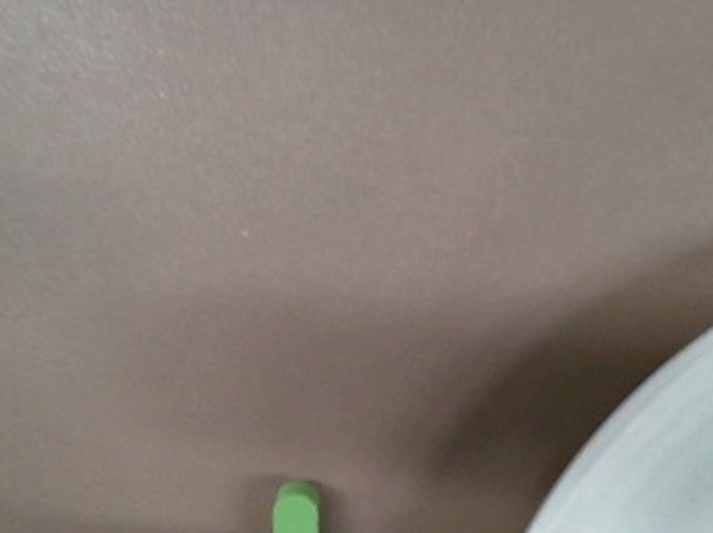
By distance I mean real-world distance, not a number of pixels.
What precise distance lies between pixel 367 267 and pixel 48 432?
0.07 metres

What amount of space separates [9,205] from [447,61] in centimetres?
8.9

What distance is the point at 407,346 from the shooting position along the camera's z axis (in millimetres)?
157

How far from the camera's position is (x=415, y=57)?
0.506 feet

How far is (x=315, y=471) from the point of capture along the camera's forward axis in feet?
0.52

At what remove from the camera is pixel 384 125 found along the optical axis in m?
0.15

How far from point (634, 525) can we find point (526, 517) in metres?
0.02

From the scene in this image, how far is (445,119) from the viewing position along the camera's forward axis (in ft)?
0.51

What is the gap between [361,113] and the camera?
155mm

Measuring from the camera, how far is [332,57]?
15.4 cm

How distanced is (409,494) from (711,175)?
8.5 centimetres

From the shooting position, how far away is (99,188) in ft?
0.51

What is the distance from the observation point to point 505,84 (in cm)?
15.4

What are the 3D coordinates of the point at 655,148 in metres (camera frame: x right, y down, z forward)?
(0.057, -0.022, 0.154)

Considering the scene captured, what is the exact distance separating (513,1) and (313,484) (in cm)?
10.1

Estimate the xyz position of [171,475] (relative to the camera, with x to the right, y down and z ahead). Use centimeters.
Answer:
(-3.7, 4.2, 16.0)

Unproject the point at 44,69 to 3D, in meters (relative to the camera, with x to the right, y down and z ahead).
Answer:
(-0.059, -0.037, 0.155)
